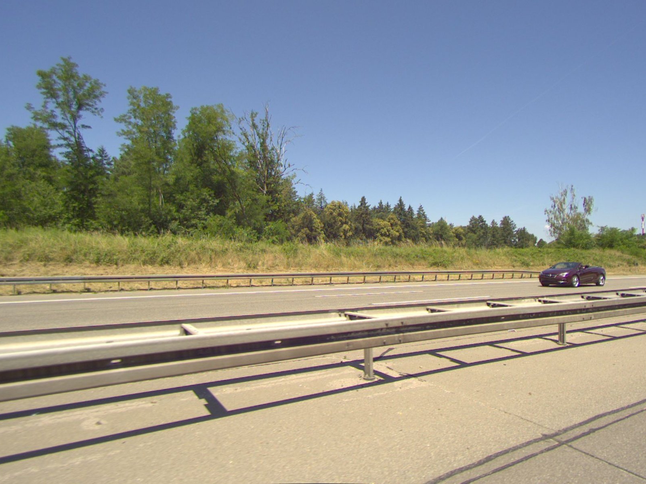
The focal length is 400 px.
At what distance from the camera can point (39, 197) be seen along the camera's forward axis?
31401mm

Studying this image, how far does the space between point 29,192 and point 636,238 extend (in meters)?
74.6

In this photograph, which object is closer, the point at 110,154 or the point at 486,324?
the point at 486,324

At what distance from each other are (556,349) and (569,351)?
0.17 m

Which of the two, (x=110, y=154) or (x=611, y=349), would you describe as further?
(x=110, y=154)

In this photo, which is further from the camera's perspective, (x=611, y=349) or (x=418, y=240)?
(x=418, y=240)

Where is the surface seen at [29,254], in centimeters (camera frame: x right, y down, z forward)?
(-1474, 59, 1994)

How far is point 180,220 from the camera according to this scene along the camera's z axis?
39.4 m

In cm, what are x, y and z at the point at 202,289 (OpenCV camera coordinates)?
(-573, 218, 1893)

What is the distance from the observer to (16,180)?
3052 centimetres

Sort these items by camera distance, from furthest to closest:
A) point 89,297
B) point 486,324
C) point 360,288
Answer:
point 360,288
point 89,297
point 486,324

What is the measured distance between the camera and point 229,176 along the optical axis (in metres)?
39.6

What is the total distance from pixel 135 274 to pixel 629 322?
19253 millimetres

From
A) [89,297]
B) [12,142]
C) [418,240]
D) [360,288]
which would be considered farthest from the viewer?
[12,142]

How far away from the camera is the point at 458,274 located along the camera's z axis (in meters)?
31.6

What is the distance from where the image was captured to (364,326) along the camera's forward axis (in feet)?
13.6

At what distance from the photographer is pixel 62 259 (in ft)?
67.3

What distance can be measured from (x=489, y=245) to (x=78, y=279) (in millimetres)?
39177

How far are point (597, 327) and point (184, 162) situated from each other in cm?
4499

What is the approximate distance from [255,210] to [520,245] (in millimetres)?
29079

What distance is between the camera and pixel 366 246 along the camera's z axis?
109 feet

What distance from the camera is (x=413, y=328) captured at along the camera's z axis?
176 inches

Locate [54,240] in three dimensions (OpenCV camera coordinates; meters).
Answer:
(-14.43, -0.06, 21.34)
